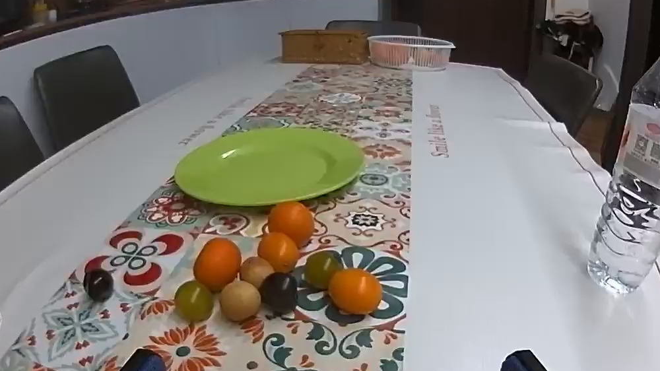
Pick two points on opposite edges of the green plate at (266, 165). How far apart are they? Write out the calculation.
Physical size ≈ 22.0 cm
Opposite edges: (174, 176), (363, 155)
Size in pixels = √((363 − 174)² + (176 − 155)²) = 190 px
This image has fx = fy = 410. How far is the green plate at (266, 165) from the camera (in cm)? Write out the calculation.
Distance = focal length × physical size ÷ size in pixels = 410 × 22.0 ÷ 190 = 47.5 cm
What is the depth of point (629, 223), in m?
0.257
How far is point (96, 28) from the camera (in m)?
1.139
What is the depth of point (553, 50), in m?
1.928
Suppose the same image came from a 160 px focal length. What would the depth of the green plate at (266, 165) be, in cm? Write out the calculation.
Distance = focal length × physical size ÷ size in pixels = 160 × 22.0 ÷ 190 = 18.5 cm
